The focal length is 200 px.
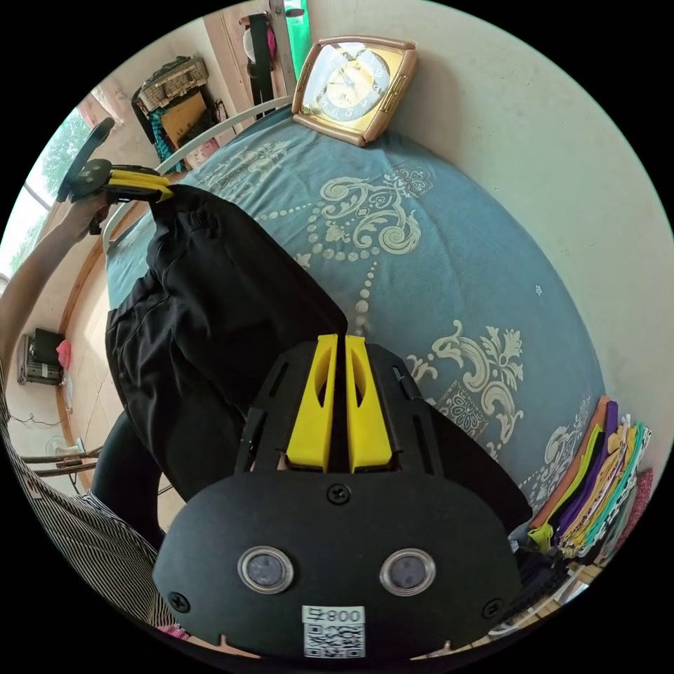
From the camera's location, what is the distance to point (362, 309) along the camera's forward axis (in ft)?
1.035

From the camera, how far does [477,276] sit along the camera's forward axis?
1.025 feet

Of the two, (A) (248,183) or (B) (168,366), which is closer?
(B) (168,366)

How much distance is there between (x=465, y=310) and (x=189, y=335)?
0.475 meters

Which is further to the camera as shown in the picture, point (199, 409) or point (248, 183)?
point (248, 183)

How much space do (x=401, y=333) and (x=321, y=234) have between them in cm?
23.4

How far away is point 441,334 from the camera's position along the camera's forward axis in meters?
0.304

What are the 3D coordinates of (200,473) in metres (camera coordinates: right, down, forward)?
(-0.260, 0.243, 0.262)

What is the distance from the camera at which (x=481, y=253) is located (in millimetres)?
318

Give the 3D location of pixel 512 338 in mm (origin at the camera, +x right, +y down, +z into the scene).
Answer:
(334, -8, 293)

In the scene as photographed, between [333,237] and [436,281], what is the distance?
205mm

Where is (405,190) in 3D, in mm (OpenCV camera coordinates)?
(144, -336, 344)

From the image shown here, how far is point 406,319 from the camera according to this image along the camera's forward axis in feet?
1.018

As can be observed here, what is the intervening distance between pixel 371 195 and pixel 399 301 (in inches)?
9.86

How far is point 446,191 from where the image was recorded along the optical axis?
13.50 inches

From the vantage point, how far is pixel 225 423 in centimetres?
27.6

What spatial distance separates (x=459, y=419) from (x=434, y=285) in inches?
9.26

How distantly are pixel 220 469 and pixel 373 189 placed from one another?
2.081 ft

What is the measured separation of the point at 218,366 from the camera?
0.272 meters

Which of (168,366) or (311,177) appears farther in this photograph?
(311,177)

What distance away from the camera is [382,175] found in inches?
14.08
